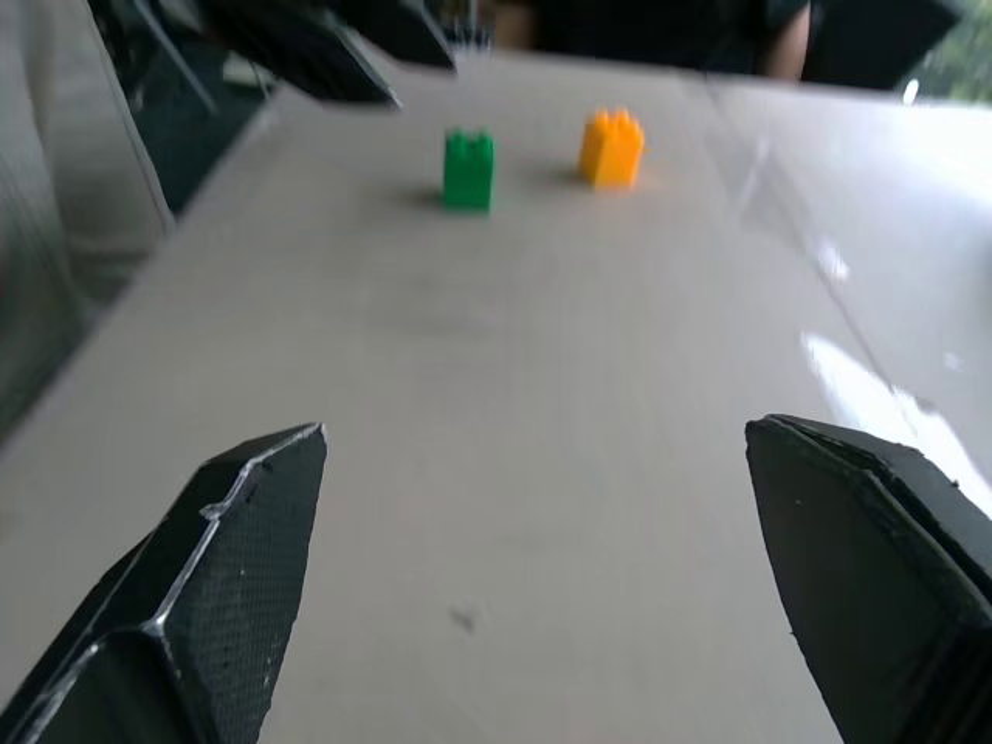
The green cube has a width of 1.2 in.
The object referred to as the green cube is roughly 1.8 in long.
